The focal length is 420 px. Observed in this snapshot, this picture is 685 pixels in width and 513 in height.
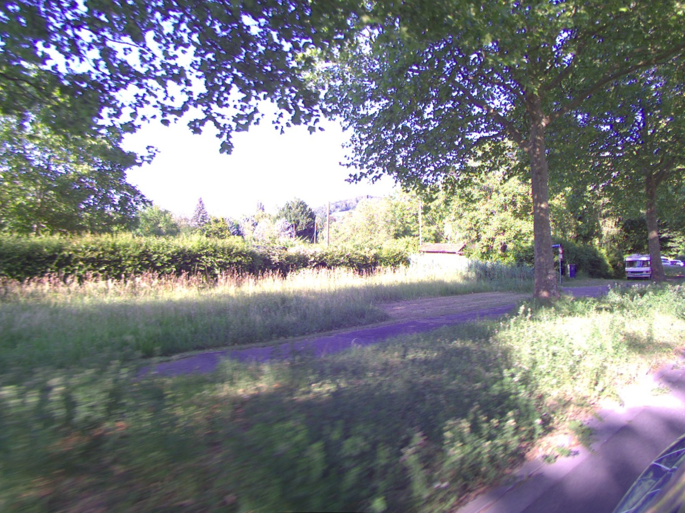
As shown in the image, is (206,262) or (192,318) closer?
(192,318)

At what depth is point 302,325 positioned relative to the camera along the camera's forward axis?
541 inches

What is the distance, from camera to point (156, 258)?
58.5 feet

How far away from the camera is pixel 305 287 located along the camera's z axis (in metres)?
18.6

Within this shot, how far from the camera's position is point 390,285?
878 inches

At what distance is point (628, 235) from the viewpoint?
183ft

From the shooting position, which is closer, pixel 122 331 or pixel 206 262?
pixel 122 331

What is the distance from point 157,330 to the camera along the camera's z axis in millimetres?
11378

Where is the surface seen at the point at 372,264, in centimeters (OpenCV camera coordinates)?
(223, 57, 3173)

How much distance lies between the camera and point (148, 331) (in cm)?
1119

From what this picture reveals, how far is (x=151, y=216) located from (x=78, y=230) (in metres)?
24.8

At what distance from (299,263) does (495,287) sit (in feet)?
43.5

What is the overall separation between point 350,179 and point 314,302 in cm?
447

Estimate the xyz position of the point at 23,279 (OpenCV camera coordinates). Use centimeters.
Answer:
(-1132, 80, 1462)

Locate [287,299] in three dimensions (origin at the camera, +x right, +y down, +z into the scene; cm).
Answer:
(-216, 160, 1647)

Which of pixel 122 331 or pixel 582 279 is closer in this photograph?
pixel 122 331

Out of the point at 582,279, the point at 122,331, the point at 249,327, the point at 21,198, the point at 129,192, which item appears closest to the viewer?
the point at 122,331

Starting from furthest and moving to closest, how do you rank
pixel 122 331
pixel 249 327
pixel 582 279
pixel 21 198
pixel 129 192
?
1. pixel 582 279
2. pixel 129 192
3. pixel 21 198
4. pixel 249 327
5. pixel 122 331

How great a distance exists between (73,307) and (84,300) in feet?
3.37

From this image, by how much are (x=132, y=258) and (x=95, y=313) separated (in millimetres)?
5266

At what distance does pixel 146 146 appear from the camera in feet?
25.8

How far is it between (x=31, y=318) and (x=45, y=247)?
5057 millimetres

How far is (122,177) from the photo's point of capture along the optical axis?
22.9 meters
